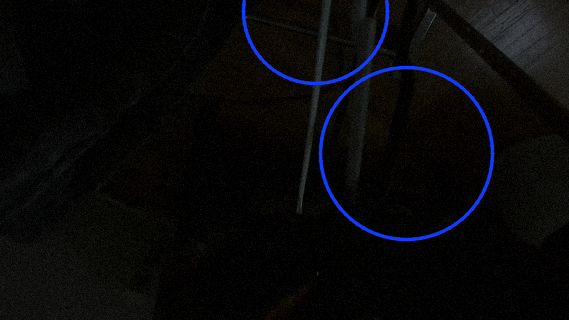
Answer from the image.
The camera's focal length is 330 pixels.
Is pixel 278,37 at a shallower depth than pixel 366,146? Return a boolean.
True
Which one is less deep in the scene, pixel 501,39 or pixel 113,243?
pixel 501,39
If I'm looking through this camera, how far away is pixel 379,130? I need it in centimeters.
105.7
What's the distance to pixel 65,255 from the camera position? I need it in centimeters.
102.4
